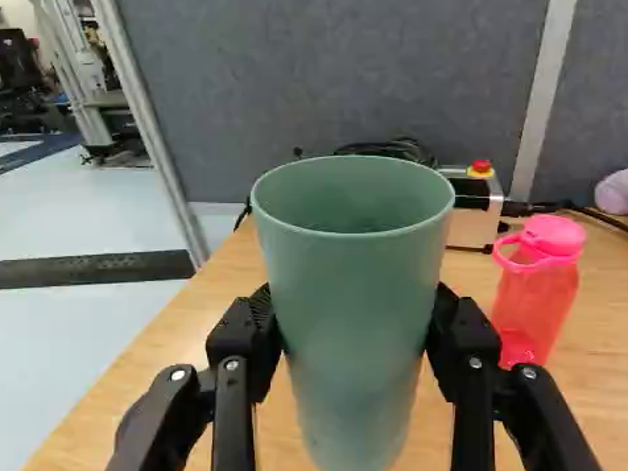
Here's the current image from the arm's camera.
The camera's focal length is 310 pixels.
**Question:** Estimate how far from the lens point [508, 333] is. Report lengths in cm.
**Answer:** 30.3 centimetres

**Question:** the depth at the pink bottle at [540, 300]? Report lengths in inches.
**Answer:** 10.4 inches

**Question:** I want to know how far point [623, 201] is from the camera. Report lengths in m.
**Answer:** 0.501 metres

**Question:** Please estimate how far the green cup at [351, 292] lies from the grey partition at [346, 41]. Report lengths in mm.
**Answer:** 606 millimetres

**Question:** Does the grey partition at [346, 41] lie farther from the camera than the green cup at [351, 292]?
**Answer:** yes

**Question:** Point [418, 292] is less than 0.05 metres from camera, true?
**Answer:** no

